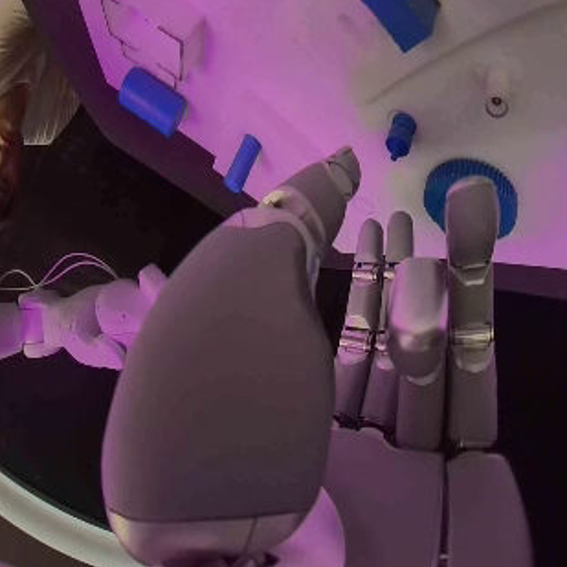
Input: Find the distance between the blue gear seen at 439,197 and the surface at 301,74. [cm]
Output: 9.8 centimetres
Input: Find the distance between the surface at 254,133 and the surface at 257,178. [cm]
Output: 7.2 centimetres
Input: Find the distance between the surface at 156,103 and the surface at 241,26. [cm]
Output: 11.4 centimetres
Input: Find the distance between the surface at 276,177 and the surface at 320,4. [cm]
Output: 15.4 centimetres
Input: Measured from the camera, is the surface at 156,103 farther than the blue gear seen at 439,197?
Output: Yes
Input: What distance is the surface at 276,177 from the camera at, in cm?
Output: 22.6 centimetres
